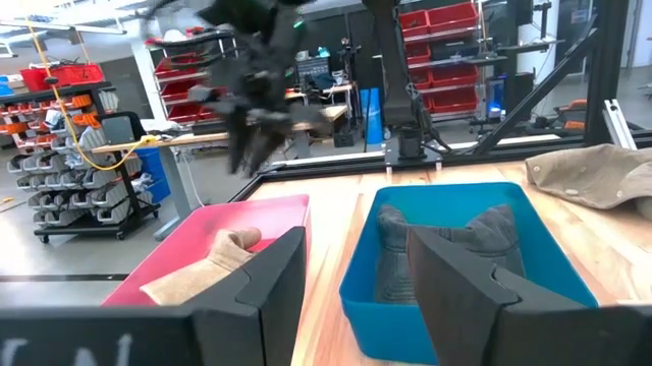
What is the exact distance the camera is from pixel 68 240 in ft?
10.220

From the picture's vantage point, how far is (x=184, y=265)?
0.465 m

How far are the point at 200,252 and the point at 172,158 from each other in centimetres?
273.4

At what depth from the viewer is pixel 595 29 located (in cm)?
59.1

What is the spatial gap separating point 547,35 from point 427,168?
366.2 centimetres

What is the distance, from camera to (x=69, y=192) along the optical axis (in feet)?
9.701

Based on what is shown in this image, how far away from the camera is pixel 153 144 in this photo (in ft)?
7.791

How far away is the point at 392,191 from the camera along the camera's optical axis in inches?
19.12

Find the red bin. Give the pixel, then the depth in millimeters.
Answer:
[284,212], 514 millimeters

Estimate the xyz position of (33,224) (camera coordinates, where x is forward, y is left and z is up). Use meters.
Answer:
(3.592, 3.257, -0.419)

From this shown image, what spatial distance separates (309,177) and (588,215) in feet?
1.780

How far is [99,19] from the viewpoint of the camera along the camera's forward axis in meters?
4.337

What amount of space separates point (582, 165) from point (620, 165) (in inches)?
1.93

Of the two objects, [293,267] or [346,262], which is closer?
[293,267]

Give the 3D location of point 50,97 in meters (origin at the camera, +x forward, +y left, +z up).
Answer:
(2.489, 2.125, 0.681)

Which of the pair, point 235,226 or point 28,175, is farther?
point 28,175

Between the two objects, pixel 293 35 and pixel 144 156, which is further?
pixel 144 156

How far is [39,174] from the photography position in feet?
9.550
